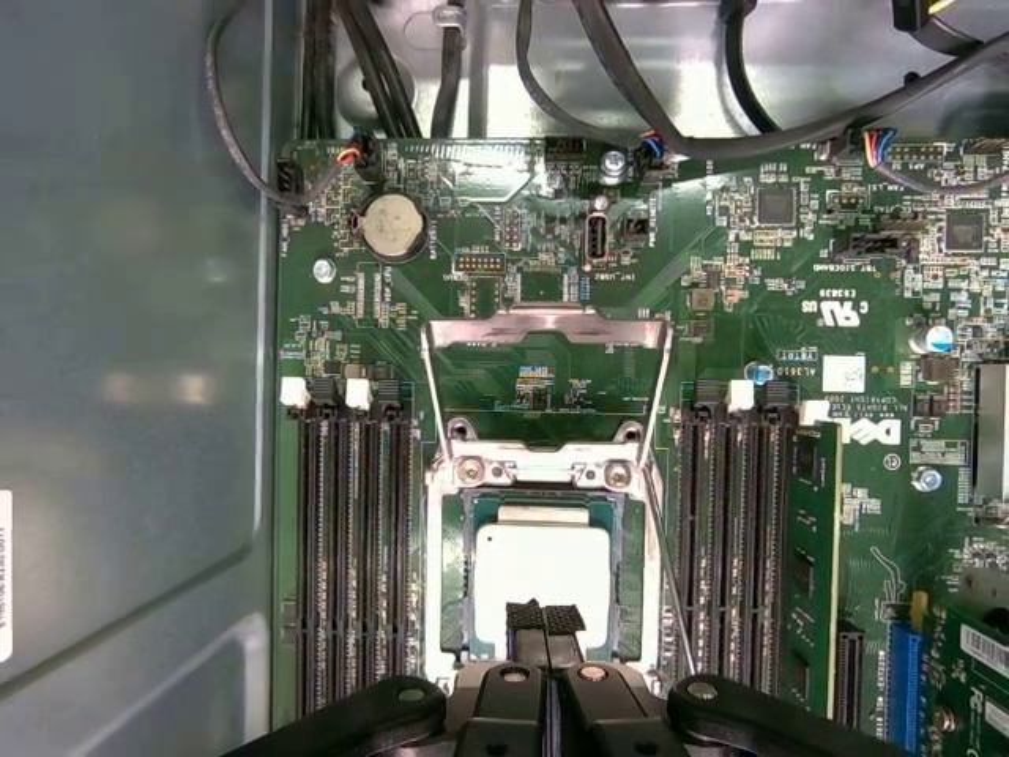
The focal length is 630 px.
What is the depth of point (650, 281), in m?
0.201
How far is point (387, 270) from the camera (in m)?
0.206
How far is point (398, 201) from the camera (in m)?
0.201
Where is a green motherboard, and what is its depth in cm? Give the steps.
Position in the image: (562, 335)
Endpoints: (278, 430), (973, 452)
Apparent size = sqrt((973 - 278)**2 + (452 - 430)**2) = 695 px
Physical size ~ 22.3 cm
Depth = focal length * physical size / apparent size = 630 * 22.3 / 695 = 20.2 cm
